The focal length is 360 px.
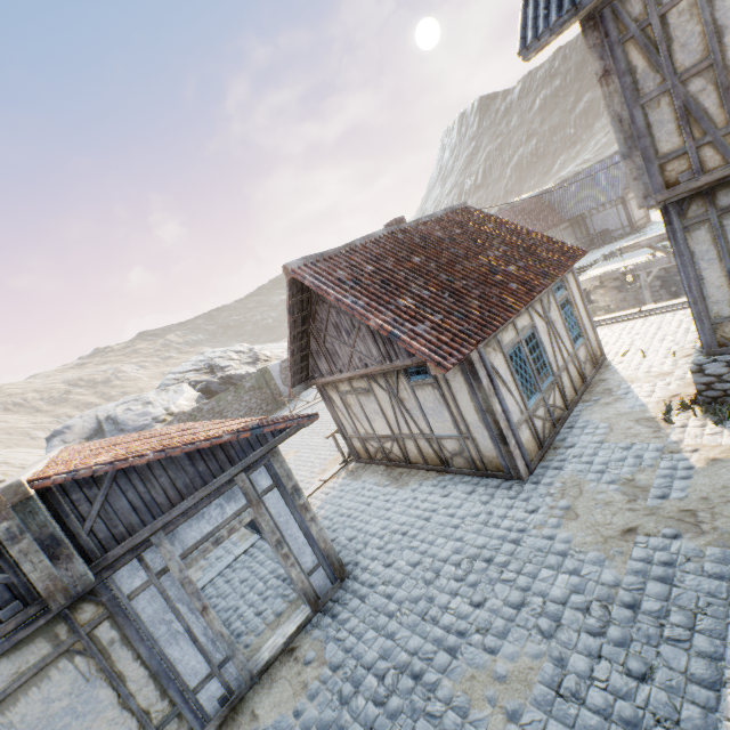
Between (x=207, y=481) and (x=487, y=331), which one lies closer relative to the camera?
(x=207, y=481)

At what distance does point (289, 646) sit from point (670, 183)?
9.65 metres

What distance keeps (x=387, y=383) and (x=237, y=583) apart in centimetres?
587

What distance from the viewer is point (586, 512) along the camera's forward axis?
5969 mm

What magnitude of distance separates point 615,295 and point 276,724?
76.4 ft

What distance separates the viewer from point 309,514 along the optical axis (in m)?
6.81

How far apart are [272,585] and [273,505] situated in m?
2.78

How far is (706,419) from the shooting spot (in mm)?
6691

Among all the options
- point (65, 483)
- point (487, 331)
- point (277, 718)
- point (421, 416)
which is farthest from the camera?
point (421, 416)

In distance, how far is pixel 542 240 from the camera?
11.1 metres

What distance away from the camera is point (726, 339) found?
6.43 metres

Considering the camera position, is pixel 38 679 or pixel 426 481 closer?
pixel 38 679

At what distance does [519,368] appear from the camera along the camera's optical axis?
7.79 m

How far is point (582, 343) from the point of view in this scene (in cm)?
984

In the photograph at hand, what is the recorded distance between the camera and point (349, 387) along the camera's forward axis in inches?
401

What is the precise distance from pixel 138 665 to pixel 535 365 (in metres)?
8.68

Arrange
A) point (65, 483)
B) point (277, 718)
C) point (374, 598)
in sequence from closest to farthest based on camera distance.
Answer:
point (65, 483), point (277, 718), point (374, 598)

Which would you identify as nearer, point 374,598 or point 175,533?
point 175,533

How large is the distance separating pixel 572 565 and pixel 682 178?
5.93 m

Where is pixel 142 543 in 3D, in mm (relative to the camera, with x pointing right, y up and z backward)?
(-3157, -2527, -5168)

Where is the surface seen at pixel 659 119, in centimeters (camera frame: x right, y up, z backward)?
(434, 362, -537)

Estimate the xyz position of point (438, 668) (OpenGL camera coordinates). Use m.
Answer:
(0.96, -3.95, -4.75)

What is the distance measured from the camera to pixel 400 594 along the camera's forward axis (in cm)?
613
